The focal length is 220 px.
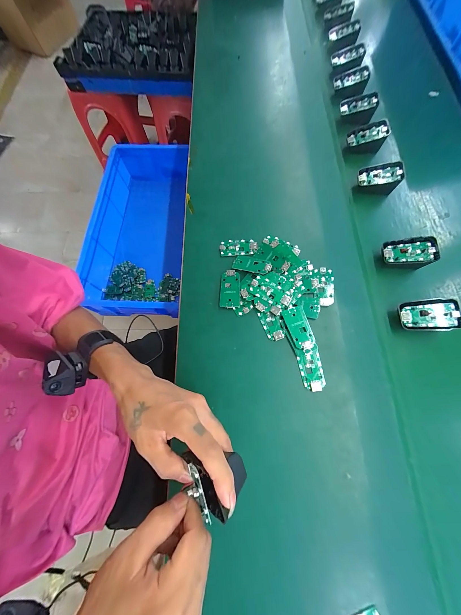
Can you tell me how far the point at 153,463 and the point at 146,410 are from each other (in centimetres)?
4.7

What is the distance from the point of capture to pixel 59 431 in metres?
0.329

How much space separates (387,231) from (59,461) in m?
0.644

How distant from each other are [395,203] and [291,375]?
0.374 m

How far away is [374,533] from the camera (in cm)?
25.4

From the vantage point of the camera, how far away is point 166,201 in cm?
93.8

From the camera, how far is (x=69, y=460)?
0.326 m

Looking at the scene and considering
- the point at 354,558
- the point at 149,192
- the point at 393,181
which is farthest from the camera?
the point at 149,192

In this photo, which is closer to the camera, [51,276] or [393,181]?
[51,276]

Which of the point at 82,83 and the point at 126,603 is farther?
the point at 82,83

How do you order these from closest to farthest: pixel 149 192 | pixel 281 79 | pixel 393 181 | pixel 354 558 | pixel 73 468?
pixel 354 558
pixel 73 468
pixel 393 181
pixel 281 79
pixel 149 192

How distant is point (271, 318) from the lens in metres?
0.341

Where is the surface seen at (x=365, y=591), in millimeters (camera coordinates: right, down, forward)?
(146, 307, 239)

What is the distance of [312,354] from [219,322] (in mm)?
145

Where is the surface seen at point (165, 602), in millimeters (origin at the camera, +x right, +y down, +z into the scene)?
(-44, 200, 150)

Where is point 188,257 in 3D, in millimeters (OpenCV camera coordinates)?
(-79, -94, 414)

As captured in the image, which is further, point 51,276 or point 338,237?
point 338,237

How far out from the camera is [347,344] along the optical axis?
0.325m

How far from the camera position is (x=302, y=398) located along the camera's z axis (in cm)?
30.6

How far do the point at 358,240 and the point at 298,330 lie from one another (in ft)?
0.737

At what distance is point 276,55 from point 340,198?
0.462 m

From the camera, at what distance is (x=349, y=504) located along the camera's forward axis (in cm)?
26.5

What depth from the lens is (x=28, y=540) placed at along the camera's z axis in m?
0.316
